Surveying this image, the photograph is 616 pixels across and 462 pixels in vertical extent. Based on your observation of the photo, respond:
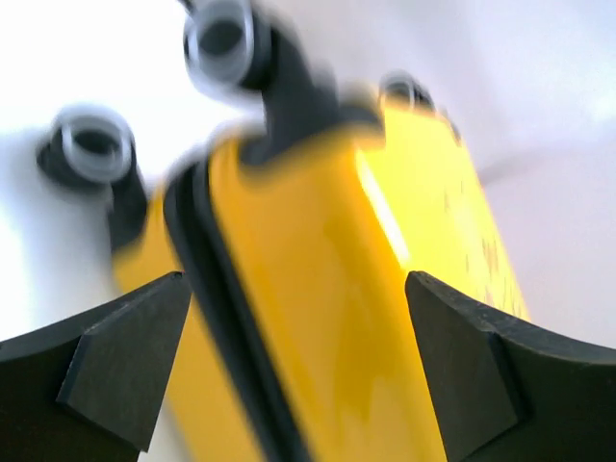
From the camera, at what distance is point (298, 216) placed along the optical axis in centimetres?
19.7

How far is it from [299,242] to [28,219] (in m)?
0.195

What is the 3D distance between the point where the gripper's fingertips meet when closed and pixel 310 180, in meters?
0.062

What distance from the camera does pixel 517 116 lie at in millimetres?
679

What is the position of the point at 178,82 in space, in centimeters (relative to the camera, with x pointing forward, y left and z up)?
(40.8, 14.4, 16.8)

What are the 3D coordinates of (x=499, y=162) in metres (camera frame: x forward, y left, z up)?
(0.800, -0.403, 0.159)

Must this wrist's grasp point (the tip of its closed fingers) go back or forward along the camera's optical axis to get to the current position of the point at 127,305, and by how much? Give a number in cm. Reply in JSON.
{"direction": "back", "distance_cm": 4.5}

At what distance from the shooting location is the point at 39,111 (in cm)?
28.0

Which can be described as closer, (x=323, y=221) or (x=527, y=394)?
(x=527, y=394)

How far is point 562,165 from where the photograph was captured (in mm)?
776

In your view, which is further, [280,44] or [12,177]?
[12,177]

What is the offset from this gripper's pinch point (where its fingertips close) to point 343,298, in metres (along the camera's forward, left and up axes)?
(0.047, -0.023, -0.016)

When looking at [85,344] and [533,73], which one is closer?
[85,344]

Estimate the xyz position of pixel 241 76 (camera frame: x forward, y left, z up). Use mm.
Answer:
(198, 37, 84)

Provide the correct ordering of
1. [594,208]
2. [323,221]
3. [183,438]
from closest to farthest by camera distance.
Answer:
[323,221] → [183,438] → [594,208]

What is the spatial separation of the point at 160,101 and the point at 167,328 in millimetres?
320

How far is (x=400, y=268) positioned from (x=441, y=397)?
0.288 ft

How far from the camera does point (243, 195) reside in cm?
20.7

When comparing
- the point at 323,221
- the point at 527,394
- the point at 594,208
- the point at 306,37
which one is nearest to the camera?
the point at 527,394

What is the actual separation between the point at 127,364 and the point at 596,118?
2.809ft

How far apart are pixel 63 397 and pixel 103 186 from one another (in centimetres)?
22.7

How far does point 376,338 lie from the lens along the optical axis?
19.3 cm

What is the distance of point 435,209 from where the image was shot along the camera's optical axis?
271 mm

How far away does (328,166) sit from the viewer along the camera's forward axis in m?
0.188

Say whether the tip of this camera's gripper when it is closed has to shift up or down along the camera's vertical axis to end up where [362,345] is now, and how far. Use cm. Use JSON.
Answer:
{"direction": "down", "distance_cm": 4.0}

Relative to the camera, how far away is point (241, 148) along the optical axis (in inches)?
8.30

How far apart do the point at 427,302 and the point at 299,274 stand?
0.301 feet
